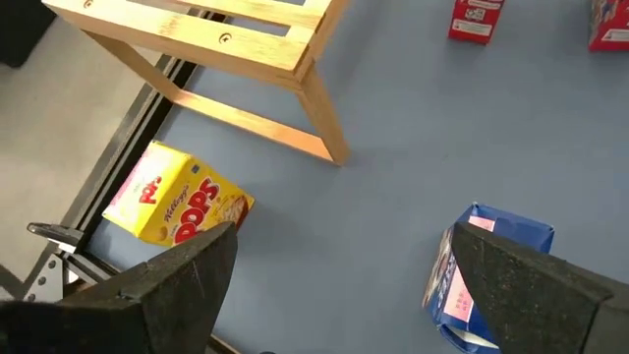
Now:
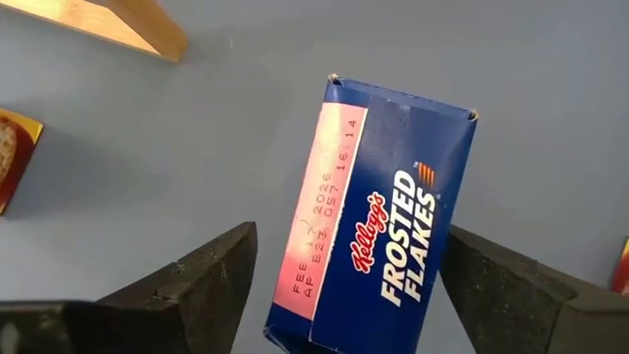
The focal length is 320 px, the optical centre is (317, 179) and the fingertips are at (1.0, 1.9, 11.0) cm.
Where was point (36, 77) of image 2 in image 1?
[255, 170]
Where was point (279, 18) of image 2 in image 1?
[413, 141]
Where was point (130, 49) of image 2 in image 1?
[311, 156]
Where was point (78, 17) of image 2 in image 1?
[284, 136]
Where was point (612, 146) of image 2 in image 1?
out of view
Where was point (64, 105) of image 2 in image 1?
[268, 188]
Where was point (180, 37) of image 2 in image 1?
[347, 151]
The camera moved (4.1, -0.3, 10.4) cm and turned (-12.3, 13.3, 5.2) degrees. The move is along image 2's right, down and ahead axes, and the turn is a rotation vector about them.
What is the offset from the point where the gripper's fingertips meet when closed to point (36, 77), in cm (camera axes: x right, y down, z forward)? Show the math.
In image 1: (255, 170)
Lens distortion: small
Without the rotation = (255, 170) rotated by (12.3, -13.3, -5.2) degrees = (165, 106)
Parallax in x = 165 - 36 = 129 px
Pixels from centre = 165 - 317 = -152 px
Depth = (focal length * move right - pixels from centre * move ahead) / parallax = (320 * 4.1 - (-152) * 10.4) / 129 = (1312 - (-1580.8)) / 129 = 2892.8 / 129 = 22.4 cm
Right of the camera ~ -19.9 cm
Down from the camera ~ -7.3 cm
From the fingertips = (right, down, depth) - fingertips = (-19.9, -7.3, 22.4) - (1.0, 1.9, 11.0) = (-20.9, -9.2, 11.4) cm
Would the fingertips close on that exact spot? no
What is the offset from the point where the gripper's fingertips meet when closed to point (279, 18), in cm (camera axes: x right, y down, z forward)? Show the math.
In image 1: (413, 141)
Lens distortion: small
Without the rotation = (413, 141) rotated by (12.3, -13.3, -5.2) degrees = (332, 66)
Parallax in x = 332 - 279 = 53 px
Pixels from centre = 332 - 317 = 15 px
Depth = (focal length * move right - pixels from centre * move ahead) / parallax = (320 * 4.1 - 15 * 10.4) / 53 = (1312 - 156) / 53 = 1156 / 53 = 21.8 cm
Right of the camera ~ -2.6 cm
Down from the camera ~ -11.2 cm
From the fingertips = (right, down, depth) - fingertips = (-2.6, -11.2, 21.8) - (1.0, 1.9, 11.0) = (-3.6, -13.1, 10.8) cm
Would the fingertips close on that exact spot? no
